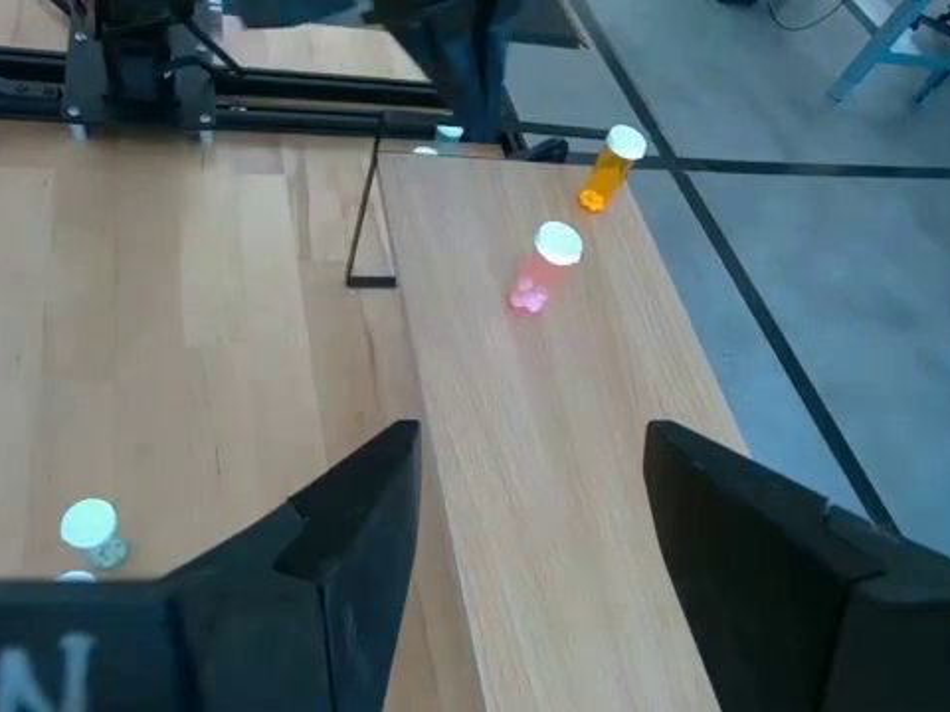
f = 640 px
Which side of the image is free of the orange bottle at (624, 141), left or right? left
Could a small leftward step, from the camera's view, help line the gripper up with the orange bottle at (624, 141)? no
